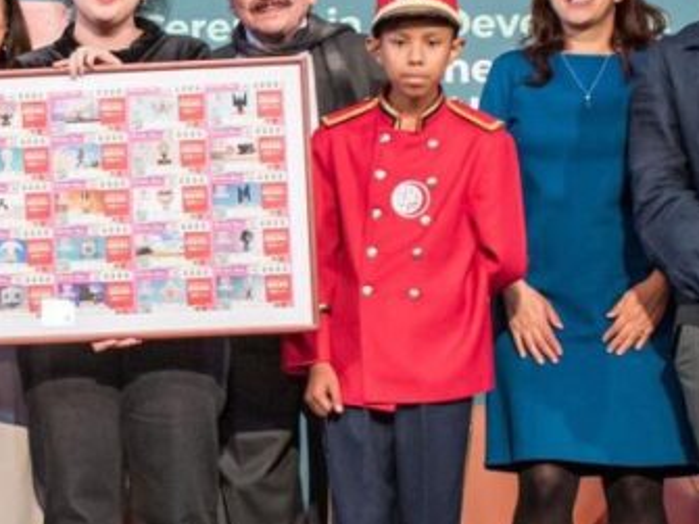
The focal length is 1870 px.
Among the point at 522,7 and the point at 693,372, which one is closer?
the point at 693,372

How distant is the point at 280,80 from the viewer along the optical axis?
370cm

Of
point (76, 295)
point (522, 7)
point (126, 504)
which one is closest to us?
point (76, 295)

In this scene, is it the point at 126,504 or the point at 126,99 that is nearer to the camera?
the point at 126,99

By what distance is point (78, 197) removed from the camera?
3686 millimetres

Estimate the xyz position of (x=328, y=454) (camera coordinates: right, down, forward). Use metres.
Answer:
(-0.04, 0.38, 3.73)

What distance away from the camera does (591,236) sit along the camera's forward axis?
390 centimetres

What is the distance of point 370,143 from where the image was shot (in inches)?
147

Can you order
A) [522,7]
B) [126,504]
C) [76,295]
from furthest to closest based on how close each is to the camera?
[522,7] → [126,504] → [76,295]

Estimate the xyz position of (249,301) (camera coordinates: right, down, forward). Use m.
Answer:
(-0.19, 0.08, 3.61)

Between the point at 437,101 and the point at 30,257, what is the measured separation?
862mm

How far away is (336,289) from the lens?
3754 millimetres

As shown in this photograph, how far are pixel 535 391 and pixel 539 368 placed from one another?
51 millimetres

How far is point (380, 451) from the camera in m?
3.68

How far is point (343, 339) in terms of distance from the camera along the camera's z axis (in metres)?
3.70

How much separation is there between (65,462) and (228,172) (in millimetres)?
657

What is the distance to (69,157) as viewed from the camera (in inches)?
145

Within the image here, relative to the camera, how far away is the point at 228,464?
3.90m

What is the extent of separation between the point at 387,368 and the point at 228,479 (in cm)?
49

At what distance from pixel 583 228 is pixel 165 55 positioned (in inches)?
36.8

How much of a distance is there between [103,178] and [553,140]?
37.0 inches

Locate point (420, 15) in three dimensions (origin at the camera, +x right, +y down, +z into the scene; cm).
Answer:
(14, -48, 367)

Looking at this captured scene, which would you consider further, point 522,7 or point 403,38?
point 522,7
